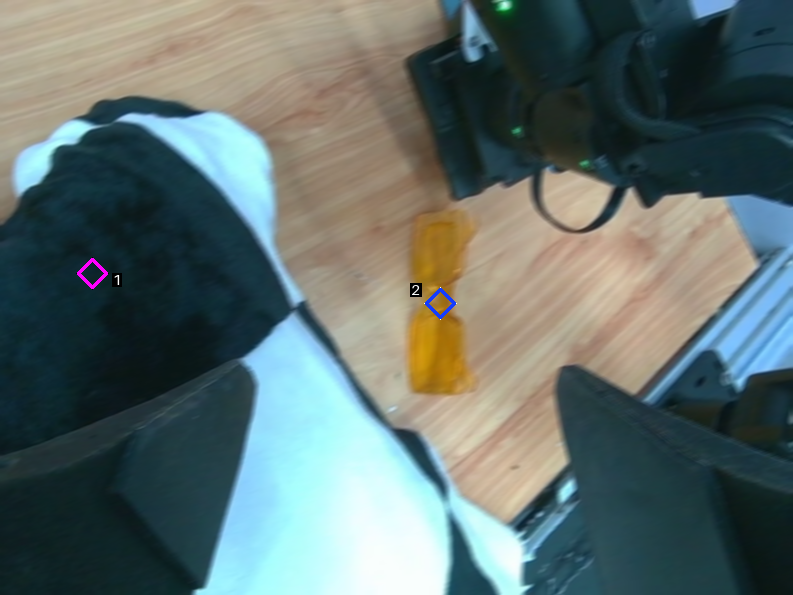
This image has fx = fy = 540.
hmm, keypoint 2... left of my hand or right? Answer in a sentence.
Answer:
For keypoint 2, it's right.
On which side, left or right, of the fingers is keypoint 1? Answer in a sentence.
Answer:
The answer is left.
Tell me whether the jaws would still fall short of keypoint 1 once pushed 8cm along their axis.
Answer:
No.
